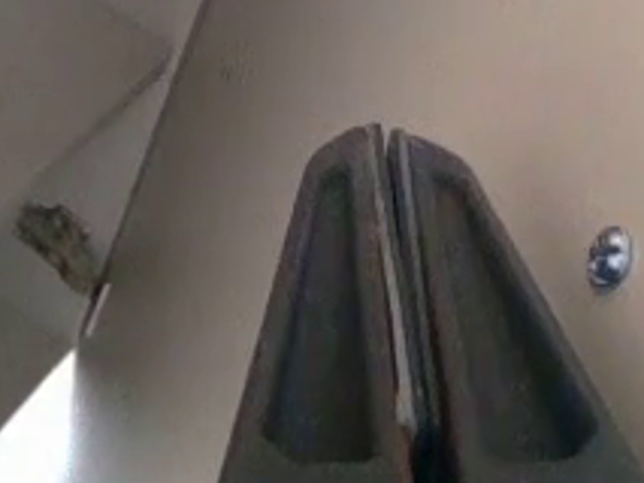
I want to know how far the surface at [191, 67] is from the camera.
49.0 cm
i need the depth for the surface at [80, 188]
58.1 cm
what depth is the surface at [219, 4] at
45.6 cm
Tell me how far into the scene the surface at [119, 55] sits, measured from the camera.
48.4 cm
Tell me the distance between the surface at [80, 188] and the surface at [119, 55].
12.2 cm
